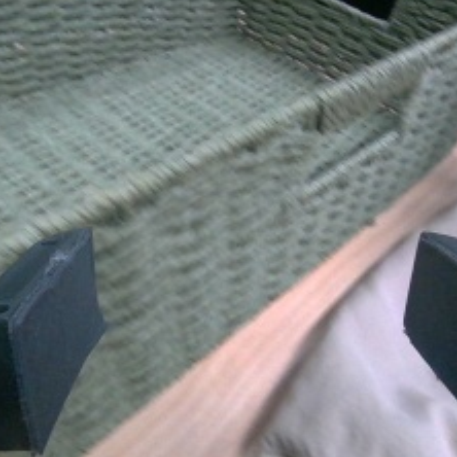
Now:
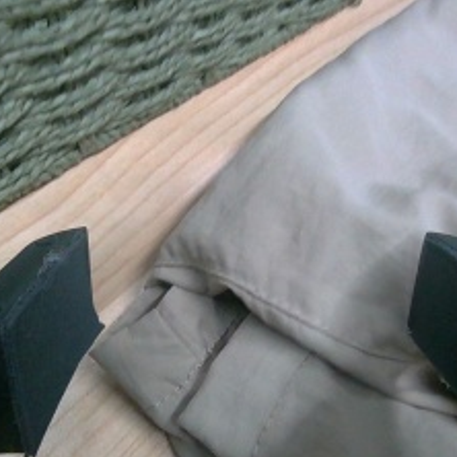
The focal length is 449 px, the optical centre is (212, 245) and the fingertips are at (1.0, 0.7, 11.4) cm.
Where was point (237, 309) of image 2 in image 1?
out of view
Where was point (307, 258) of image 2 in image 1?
[362, 448]
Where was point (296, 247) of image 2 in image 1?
[354, 440]
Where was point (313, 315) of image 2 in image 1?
out of view
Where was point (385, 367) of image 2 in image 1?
out of view
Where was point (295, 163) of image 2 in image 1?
[346, 381]
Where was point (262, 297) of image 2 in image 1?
out of view
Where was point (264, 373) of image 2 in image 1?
out of view
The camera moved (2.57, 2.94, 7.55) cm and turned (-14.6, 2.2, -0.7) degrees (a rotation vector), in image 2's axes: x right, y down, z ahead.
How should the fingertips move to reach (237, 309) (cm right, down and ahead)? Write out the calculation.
Match in image 1: out of view, so can't triangulate
Depth by eye ≈ 11.0 cm
Right of the camera = (x - centre x) × depth / focal length = (237 - 212) × 11.0 / 449 = 0.6 cm
Down from the camera = (y - centre y) × depth / focal length = (309 - 245) × 11.0 / 449 = 1.6 cm
Offset = (right, down, depth) - fingertips = (0.6, 1.6, 11.0) - (1.0, 0.7, 11.4) = (-0.4, 0.9, -0.4) cm
Between the fingers? yes
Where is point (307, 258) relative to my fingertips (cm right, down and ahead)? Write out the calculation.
Match in image 1: (362, 448)
Lens distortion: small
Without the rotation = (362, 448) rotated by (14.6, -2.2, 0.7) degrees = (331, 322)
Disparity in y = 322 - 258 = 64 px
Pixels from centre = 322 - 245 = 77 px
Depth = (focal length × move down - pixels from centre × move ahead) / disparity = (449 × 2.94 - 77 × 7.55) / 64 = (1320.06 - 581.35) / 64 = 738.71 / 64 = 11.5 cm
Right of the camera = (x - centre x) × depth / focal length = (307 - 212) × 11.5 / 449 = 2.4 cm
Down from the camera = (y - centre y) × depth / focal length = (258 - 245) × 11.5 / 449 = 0.3 cm
Offset = (right, down, depth) - fingertips = (2.4, 0.3, 11.5) - (1.0, 0.7, 11.4) = (1.4, -0.4, 0.1) cm
Between the fingers? yes
